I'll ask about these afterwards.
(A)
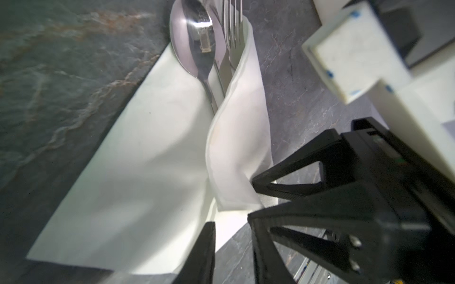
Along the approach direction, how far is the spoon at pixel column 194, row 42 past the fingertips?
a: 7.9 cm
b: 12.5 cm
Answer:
a
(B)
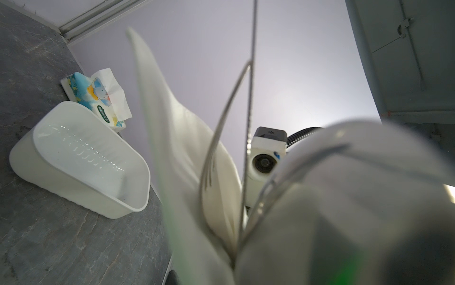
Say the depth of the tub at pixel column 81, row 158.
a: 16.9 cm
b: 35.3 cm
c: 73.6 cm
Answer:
b
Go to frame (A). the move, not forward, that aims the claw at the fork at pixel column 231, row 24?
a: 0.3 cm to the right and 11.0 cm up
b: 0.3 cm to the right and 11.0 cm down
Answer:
a
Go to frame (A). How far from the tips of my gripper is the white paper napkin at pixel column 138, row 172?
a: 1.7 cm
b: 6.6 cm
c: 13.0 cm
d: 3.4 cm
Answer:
b
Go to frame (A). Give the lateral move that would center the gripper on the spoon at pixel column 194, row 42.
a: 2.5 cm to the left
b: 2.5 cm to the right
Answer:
a
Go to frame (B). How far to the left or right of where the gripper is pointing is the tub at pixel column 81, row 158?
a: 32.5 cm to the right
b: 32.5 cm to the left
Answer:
b
